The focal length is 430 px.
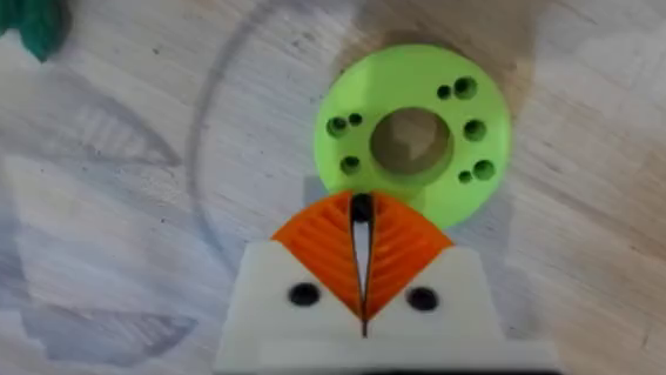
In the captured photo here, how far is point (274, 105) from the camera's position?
0.21 m

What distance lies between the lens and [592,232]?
0.22 meters

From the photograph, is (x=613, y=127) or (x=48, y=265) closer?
(x=613, y=127)

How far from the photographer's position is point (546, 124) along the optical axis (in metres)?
0.20

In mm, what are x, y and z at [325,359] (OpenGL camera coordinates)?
(-2, -42, -107)

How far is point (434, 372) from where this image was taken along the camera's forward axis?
4.07 inches

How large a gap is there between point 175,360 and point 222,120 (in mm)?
159

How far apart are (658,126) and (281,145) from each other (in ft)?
0.59

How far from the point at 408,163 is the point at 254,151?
0.08 meters

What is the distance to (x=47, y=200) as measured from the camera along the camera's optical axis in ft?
0.79

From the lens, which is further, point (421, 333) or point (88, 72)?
point (88, 72)

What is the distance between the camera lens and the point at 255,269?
0.15 meters

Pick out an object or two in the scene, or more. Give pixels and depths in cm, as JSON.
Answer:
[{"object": "slim dark-green bumpy toy vegetable", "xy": [20, 9], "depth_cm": 18.7}, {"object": "round lime-green plastic disc", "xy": [409, 81], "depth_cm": 18.1}]

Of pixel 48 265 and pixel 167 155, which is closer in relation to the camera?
pixel 167 155

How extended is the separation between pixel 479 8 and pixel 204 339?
237 millimetres

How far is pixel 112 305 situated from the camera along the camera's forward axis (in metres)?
0.26

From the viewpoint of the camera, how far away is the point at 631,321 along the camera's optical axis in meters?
0.23

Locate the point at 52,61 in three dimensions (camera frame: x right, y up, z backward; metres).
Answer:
(-0.135, 0.061, -0.213)
